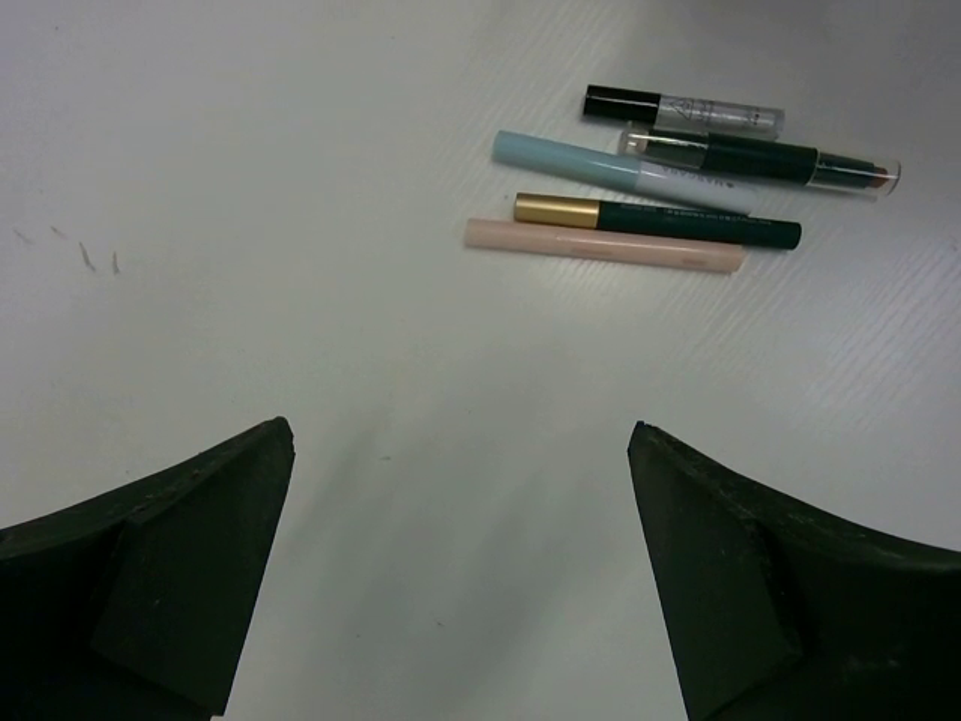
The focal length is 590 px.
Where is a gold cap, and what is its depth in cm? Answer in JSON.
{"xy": [557, 211], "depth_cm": 27.7}
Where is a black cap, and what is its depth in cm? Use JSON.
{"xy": [620, 104], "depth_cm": 27.0}
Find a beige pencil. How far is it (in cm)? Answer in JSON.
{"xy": [601, 245], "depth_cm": 27.7}
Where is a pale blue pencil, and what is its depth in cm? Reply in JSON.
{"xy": [616, 170], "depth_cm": 27.3}
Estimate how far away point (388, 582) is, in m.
0.311
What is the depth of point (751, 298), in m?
0.279
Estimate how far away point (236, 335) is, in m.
0.309
